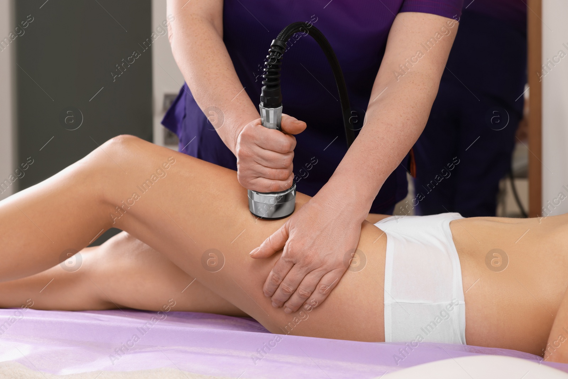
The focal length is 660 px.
[INFO] camera depth of the white underwear: 1045 mm
